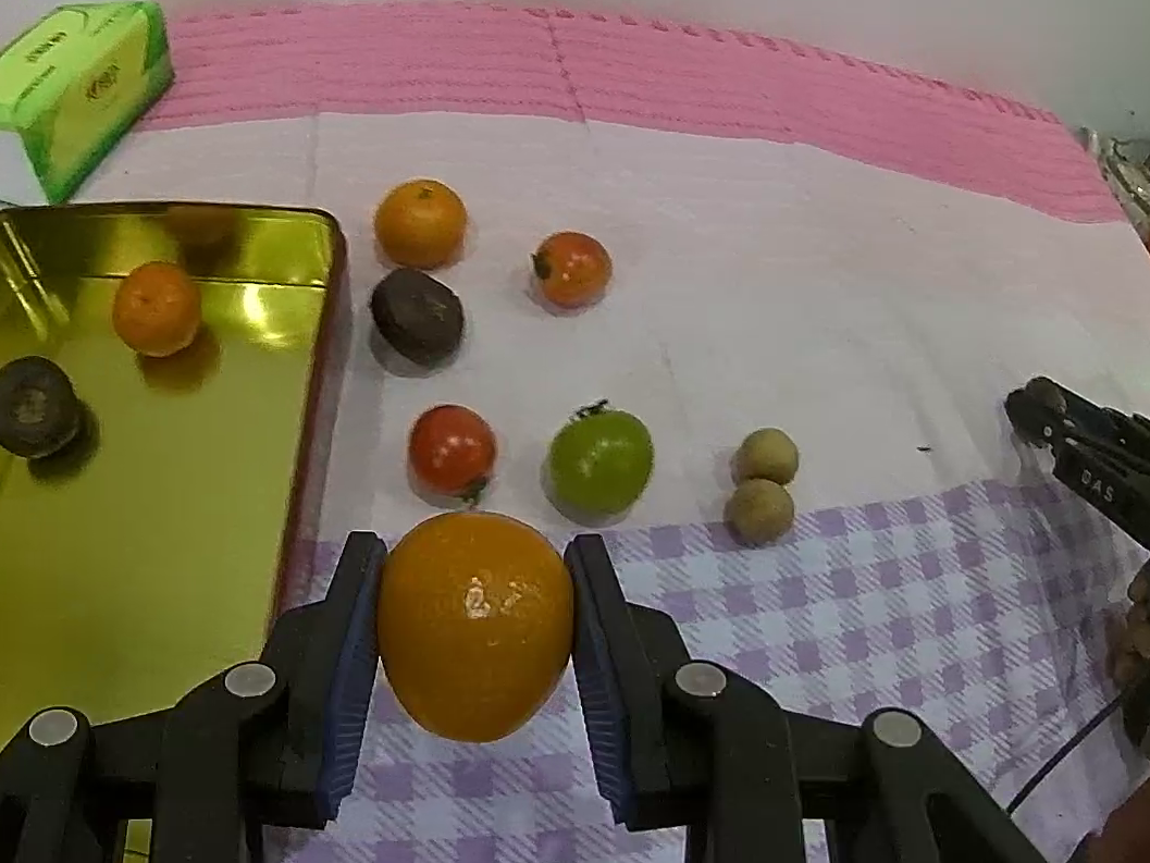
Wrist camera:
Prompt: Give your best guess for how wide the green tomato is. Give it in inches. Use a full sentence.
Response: For the green tomato, the width is 1.4 inches.

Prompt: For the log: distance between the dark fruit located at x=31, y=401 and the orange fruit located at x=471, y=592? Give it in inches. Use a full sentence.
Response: Between the dark fruit located at x=31, y=401 and the orange fruit located at x=471, y=592, the distance is 8.3 inches.

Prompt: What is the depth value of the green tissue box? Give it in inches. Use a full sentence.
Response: Seen from the camera, the green tissue box lies at a depth of 10.6 inches.

